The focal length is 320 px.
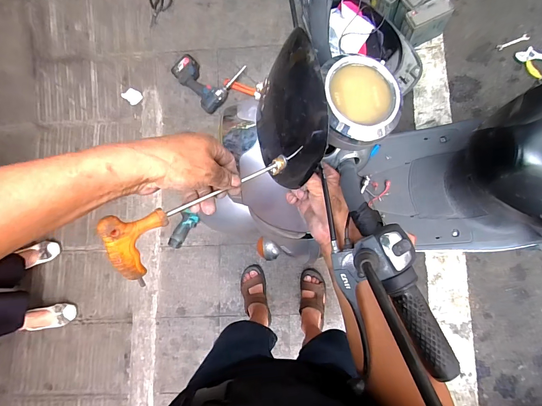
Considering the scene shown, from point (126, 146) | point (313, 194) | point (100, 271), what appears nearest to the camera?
point (126, 146)

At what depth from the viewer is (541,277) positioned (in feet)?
3.807

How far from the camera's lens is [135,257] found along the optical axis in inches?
13.46

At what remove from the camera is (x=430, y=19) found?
1155 millimetres

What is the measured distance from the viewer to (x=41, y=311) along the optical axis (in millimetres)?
1412

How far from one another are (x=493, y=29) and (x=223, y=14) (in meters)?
1.178

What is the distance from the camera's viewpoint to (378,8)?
4.259 ft

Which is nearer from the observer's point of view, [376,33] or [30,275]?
[376,33]

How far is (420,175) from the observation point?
0.984 m

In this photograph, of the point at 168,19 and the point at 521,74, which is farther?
the point at 168,19

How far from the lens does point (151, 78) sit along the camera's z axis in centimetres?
151.7

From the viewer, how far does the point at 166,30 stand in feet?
4.905

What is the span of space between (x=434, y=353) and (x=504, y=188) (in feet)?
1.609

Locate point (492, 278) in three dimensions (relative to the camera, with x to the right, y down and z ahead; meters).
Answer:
(0.892, 0.303, 1.179)

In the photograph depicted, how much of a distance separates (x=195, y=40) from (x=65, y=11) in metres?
0.623

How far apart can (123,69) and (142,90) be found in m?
0.136

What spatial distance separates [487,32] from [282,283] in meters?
1.381

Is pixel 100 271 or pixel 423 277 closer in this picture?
pixel 423 277

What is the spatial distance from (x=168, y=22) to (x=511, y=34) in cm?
149.8

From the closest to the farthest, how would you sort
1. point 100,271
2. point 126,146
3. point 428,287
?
point 126,146 < point 428,287 < point 100,271

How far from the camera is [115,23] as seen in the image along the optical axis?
5.044 ft

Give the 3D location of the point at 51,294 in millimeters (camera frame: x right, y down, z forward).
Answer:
(-941, 398, 1493)

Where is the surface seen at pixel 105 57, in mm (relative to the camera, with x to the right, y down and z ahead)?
(-747, -672, 1552)
